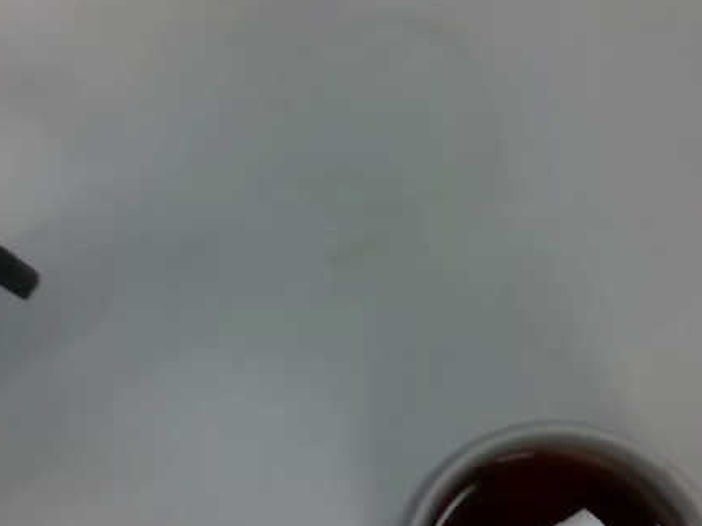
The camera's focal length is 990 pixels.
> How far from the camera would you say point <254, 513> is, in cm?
33.6 cm.
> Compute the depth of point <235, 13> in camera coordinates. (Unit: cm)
39.8 cm.
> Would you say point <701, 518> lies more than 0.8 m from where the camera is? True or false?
False.
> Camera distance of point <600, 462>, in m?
0.328 m.
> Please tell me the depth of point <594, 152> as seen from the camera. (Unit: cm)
36.4 cm.
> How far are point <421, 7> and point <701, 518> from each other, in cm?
21.1 cm.
